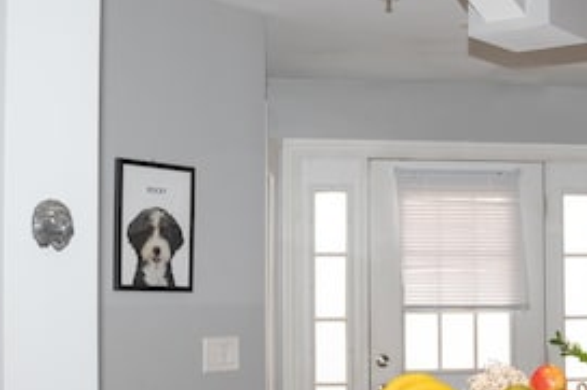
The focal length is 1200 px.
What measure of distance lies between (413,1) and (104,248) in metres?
1.64

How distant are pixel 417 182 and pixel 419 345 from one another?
0.92 metres

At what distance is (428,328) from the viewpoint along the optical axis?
262 inches

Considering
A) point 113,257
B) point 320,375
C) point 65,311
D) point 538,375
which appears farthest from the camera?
point 320,375

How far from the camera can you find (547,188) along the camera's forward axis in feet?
22.2

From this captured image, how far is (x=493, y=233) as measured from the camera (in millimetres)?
6708

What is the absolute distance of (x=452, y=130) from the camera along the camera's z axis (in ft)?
22.2

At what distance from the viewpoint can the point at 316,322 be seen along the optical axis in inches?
259

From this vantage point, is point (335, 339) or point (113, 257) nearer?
point (113, 257)

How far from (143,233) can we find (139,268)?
0.43 feet

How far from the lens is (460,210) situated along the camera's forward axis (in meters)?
6.71

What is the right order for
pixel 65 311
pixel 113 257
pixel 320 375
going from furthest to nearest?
pixel 320 375, pixel 113 257, pixel 65 311

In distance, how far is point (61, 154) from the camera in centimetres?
227

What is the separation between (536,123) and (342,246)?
1.33 metres

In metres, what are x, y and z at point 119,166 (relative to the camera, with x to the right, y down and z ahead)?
(-0.63, -0.10, 4.51)

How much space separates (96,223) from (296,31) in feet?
11.0

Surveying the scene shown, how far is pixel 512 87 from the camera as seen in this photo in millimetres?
6807

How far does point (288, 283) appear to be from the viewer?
6.52 meters

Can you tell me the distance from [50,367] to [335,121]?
4583 mm

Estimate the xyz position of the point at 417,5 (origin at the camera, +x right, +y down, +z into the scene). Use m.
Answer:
(0.52, -0.80, 5.06)

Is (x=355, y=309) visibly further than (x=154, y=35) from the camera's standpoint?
Yes

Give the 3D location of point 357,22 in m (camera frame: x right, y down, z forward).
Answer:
(0.29, -0.77, 5.38)

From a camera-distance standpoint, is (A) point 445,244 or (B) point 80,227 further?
(A) point 445,244
